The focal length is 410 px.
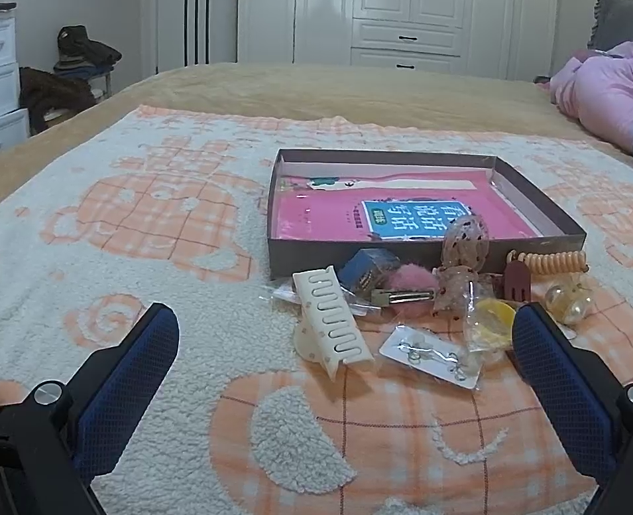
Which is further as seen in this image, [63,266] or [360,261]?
[63,266]

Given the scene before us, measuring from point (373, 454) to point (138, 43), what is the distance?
3653 mm

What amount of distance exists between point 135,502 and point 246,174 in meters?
0.42

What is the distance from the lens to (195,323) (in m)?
0.28

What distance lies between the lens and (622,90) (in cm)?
76.0

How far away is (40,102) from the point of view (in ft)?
4.38

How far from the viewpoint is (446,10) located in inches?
92.37

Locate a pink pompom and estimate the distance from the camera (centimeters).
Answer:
[411,282], 28.7 centimeters

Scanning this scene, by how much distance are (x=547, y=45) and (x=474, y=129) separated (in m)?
2.49

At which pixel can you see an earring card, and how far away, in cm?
[434, 358], 24.3 cm

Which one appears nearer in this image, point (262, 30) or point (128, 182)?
point (128, 182)

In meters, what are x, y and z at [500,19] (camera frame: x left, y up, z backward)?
(-1.315, 1.669, -2.346)

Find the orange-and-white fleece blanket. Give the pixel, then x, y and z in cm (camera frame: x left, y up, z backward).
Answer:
(185,237), at (12.5, 1.6, -37.9)

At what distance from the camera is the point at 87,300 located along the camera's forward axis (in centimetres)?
28.8

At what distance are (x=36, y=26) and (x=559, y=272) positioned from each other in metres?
2.51

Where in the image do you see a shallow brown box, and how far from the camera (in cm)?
(533, 191), 43.3 cm

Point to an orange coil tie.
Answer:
[557, 264]

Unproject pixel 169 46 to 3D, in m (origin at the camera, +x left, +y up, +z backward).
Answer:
(1.286, 1.734, -2.968)

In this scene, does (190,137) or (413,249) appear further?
(190,137)

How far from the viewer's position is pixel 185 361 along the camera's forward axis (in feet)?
0.81

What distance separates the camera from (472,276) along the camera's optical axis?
28.5 centimetres

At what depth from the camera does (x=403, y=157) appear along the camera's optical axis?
1.688 feet
